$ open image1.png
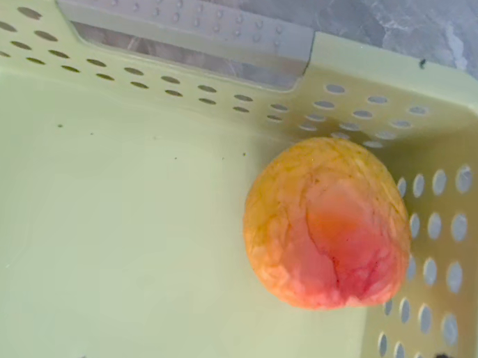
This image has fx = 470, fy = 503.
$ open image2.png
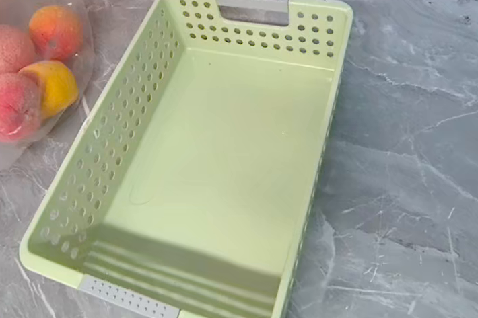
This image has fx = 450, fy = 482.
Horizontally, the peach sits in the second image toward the left.
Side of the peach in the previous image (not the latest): right.
